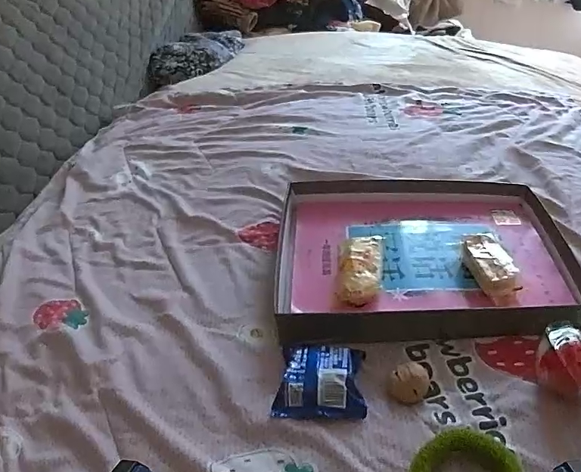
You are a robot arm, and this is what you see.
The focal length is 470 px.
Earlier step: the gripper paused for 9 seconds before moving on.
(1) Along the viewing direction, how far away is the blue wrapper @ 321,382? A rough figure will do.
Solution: It's about 35 centimetres away.
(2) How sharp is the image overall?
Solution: Somewhat soft and grainy
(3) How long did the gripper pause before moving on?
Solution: 9 seconds
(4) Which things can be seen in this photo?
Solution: A strawberry-print sheet, a shallow open box, wrapped snacks, a shiny packet, a small round brown item, a green ring and a quilted grey surface are in view.
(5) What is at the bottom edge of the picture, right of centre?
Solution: A fuzzy green ring
